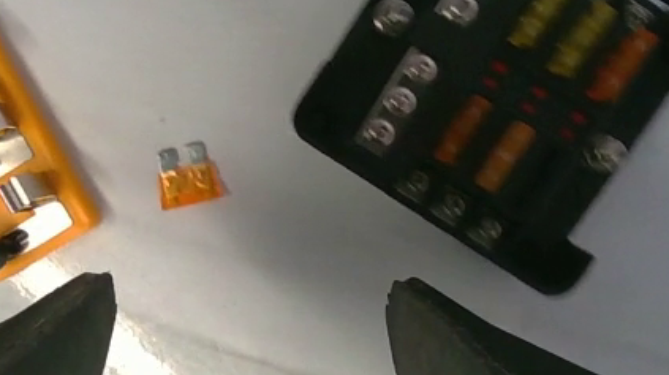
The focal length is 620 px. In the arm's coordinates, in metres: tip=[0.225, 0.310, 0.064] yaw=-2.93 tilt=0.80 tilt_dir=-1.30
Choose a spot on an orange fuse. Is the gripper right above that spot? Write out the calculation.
Orange fuse: at (614, 76)
Where the gripper would land: (256, 257)
Offset right in the image ≈ 0.096 m
Offset up in the image ≈ 0.052 m
Image right, in the arm's axes = (cos(yaw), sin(yaw)) = (cos(-2.93), sin(-2.93)) = (-0.978, -0.210)
Image up, in the arm's axes = (-sin(yaw), cos(yaw)) = (0.210, -0.978)
Move = offset right × image right + offset up × image up = 0.096 × (-0.978, -0.210) + 0.052 × (0.210, -0.978) = (-0.083, -0.071) m
Target = tip + move = (0.225, 0.310) + (-0.083, -0.071) = (0.142, 0.239) m
Length of the move = √((-0.083)² + (-0.071)²) = 0.109 m
Lined up (within 0.02 m)? 0.109 ≥ 0.02, so no
